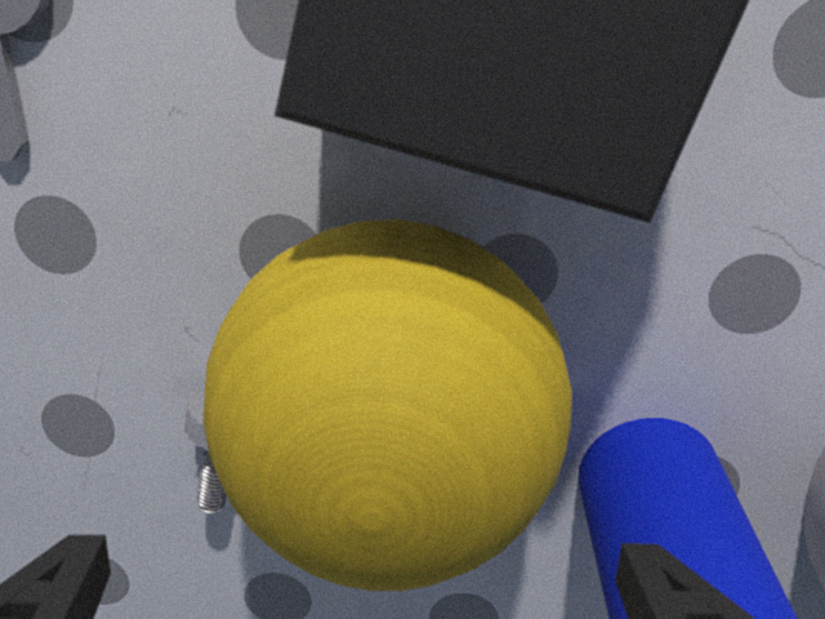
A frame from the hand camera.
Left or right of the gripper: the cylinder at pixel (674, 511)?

Right.

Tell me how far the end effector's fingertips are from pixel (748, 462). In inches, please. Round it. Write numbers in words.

Four inches.

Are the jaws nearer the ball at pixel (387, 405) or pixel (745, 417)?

The ball at pixel (387, 405).

